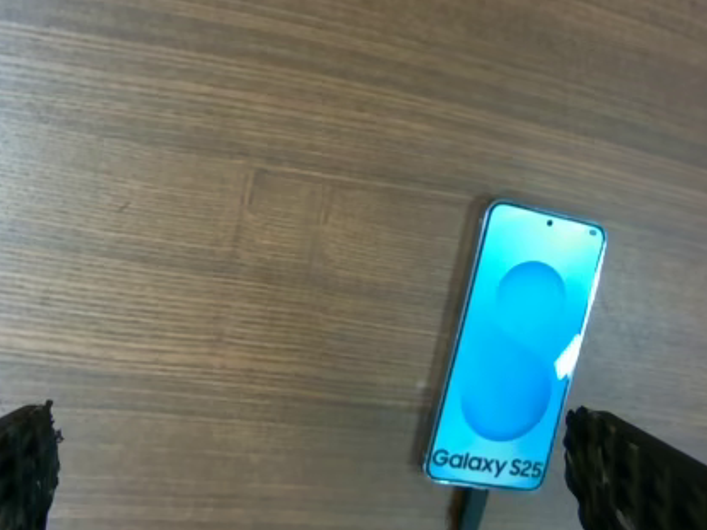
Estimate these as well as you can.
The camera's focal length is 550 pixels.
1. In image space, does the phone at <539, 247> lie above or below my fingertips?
above
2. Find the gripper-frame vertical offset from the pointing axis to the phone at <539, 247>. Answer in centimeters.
down 5.4 cm
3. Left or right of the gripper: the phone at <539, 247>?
right
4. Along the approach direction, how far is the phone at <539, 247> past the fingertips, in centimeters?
17.9 cm
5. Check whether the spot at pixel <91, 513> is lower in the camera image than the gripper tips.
yes
